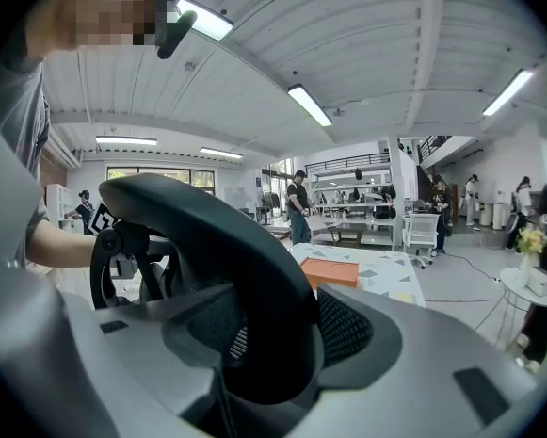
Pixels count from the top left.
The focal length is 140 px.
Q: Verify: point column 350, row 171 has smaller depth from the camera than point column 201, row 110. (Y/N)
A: N
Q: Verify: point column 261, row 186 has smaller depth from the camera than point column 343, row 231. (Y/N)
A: N
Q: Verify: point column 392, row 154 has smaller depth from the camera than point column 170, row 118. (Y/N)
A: N
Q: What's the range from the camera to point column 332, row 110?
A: roughly 2.19 m
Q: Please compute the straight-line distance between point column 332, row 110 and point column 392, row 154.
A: roughly 1.72 m
